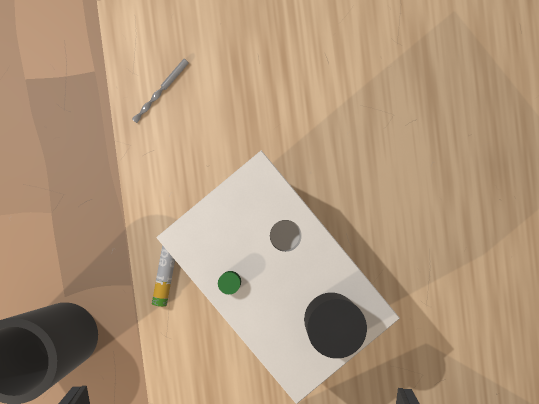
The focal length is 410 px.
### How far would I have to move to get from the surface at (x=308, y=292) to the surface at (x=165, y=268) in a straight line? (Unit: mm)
approx. 115mm

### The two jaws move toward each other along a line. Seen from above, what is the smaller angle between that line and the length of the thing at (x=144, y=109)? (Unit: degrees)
approx. 50°

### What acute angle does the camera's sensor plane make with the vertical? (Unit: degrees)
approx. 86°

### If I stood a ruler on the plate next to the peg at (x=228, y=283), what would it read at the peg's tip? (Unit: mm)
approx. 7mm

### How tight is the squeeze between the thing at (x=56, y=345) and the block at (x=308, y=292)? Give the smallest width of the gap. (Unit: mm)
approx. 88mm

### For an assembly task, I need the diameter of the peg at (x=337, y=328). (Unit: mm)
approx. 29mm

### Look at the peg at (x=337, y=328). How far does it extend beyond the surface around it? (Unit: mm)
approx. 20mm

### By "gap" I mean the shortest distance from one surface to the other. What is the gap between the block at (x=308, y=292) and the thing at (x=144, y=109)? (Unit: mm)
approx. 83mm

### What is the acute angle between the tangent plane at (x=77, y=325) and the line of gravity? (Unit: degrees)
approx. 2°

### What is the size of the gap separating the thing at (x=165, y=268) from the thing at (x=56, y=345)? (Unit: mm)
approx. 45mm

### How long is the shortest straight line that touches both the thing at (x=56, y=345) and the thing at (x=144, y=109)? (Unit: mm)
approx. 136mm

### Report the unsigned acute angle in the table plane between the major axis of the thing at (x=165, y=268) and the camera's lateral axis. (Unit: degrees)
approx. 79°

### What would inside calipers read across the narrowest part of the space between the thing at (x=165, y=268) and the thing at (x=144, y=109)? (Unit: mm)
approx. 87mm

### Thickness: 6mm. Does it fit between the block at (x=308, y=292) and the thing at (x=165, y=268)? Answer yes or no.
yes

